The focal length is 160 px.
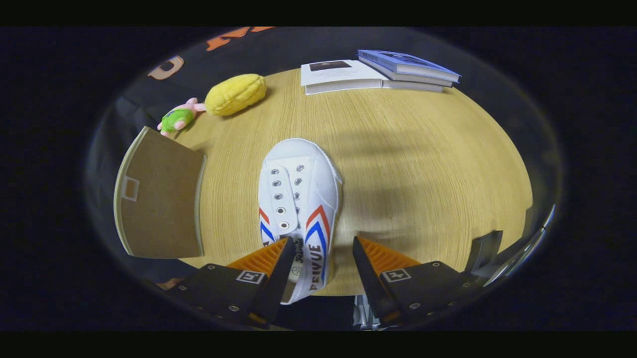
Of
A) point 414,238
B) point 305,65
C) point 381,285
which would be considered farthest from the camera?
point 305,65

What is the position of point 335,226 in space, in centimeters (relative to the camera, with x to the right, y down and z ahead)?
(1.3, 5.3, 17.8)

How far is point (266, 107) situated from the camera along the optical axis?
274 mm

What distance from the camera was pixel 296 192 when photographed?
0.158 metres

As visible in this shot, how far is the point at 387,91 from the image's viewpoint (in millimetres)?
236

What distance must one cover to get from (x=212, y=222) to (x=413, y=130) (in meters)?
0.348

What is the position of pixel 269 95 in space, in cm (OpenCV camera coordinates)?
(-11.6, -22.6, 29.0)

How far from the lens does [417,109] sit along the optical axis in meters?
0.213

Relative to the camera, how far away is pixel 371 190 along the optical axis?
0.182 meters

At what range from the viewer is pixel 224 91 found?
230 mm

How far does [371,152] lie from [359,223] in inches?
4.00

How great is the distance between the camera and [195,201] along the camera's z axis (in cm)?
22.5

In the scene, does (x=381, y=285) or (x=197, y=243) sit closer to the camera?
(x=381, y=285)

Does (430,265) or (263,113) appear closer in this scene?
(430,265)

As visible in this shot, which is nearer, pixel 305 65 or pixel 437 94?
pixel 437 94

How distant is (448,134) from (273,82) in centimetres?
39.7

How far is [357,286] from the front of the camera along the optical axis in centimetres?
15.2

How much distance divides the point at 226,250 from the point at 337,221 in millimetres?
174

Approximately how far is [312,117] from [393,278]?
0.256 metres

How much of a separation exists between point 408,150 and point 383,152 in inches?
1.40

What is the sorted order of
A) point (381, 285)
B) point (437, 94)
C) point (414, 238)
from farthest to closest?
point (437, 94) → point (414, 238) → point (381, 285)

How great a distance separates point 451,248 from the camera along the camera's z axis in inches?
5.49

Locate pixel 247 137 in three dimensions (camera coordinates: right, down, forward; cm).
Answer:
(-13.4, -9.8, 25.5)
